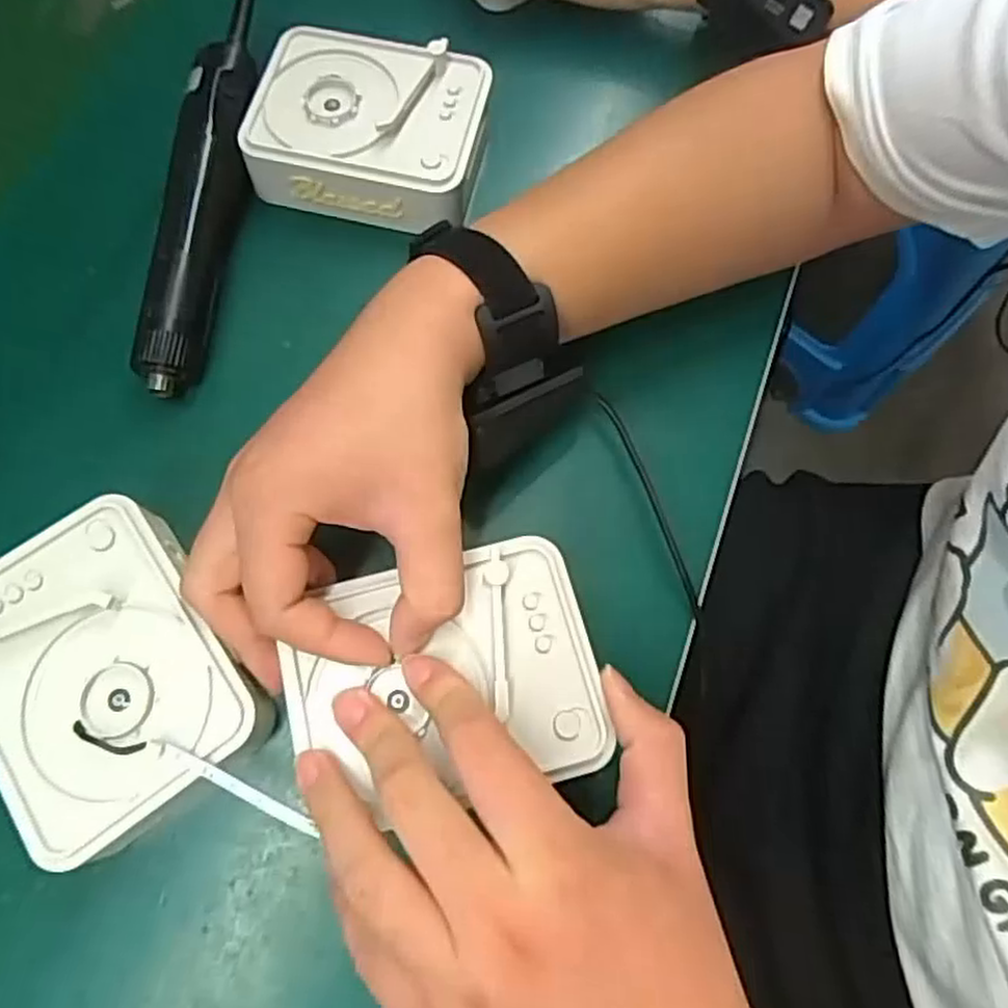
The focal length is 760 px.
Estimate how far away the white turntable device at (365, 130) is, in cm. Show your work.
Edges: (250, 102), (481, 149)
Real size ≈ 13.7 cm
Apparent size = √((481 - 250)² + (149 - 102)²) = 236 px
Distance from the camera = focal length · real size / apparent size = 760 · 13.7 / 236 = 44.1 cm
